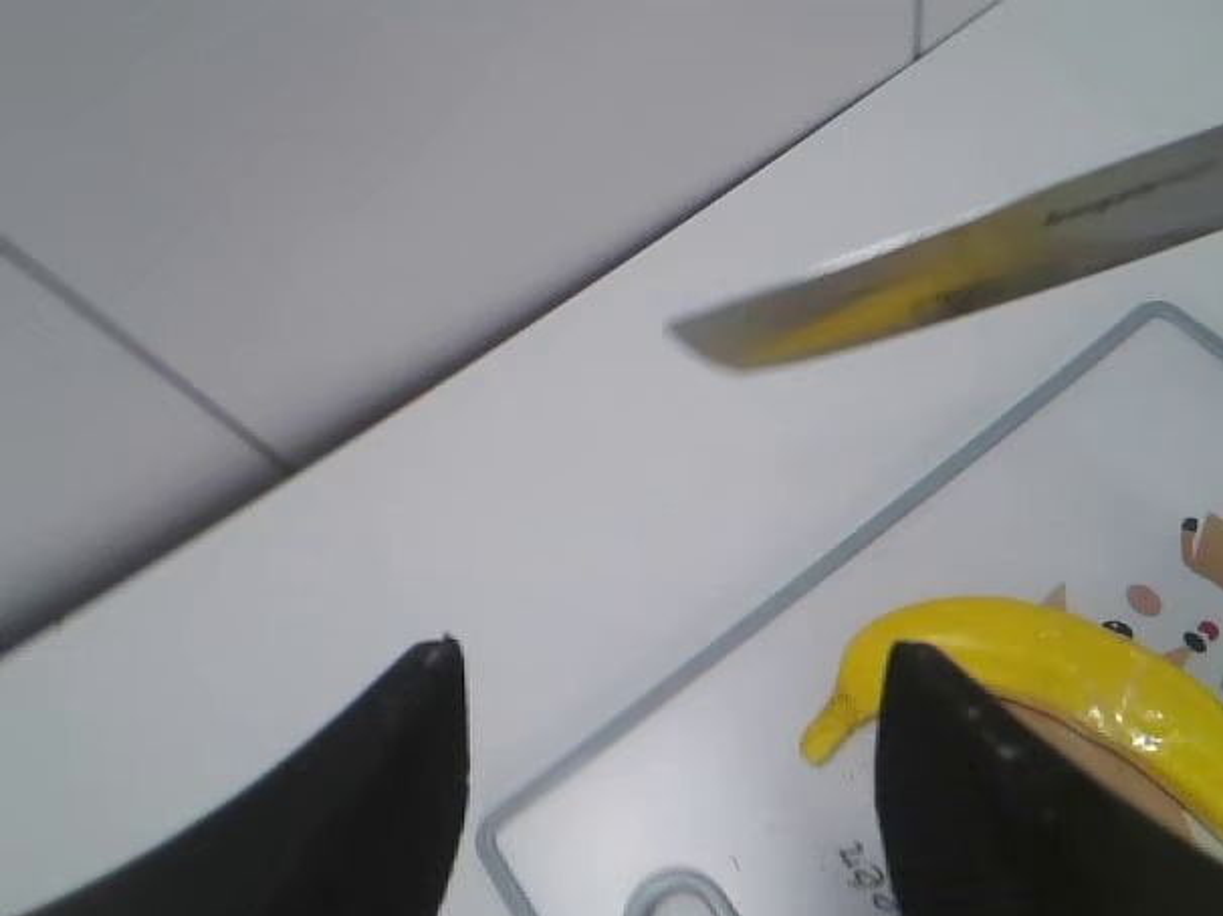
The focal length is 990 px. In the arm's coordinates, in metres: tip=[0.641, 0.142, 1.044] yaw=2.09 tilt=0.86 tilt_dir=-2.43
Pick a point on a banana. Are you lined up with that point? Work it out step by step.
Banana: at (1046, 660)
Going straight down, the gripper lands at: (817, 894)
Gap right in the image ≈ 0.084 m
Gap up in the image ≈ 0.071 m
Image right, in the arm's axes = (cos(yaw), sin(yaw)) = (cos(2.09), sin(2.09)) = (-0.496, 0.868)
Image up, in the arm's axes = (-sin(yaw), cos(yaw)) = (-0.868, -0.496)
Move = gap right · image right + gap up · image up = 0.084 · (-0.496, 0.868) + 0.071 · (-0.868, -0.496) = (-0.103, 0.038) m
New position = tip + move = (0.641, 0.142) + (-0.103, 0.038) = (0.538, 0.180) m
Length of the move = √((-0.103)² + 0.038²) = 0.110 m
Lined up (within 0.02 m)? 0.110 ≥ 0.02, so no
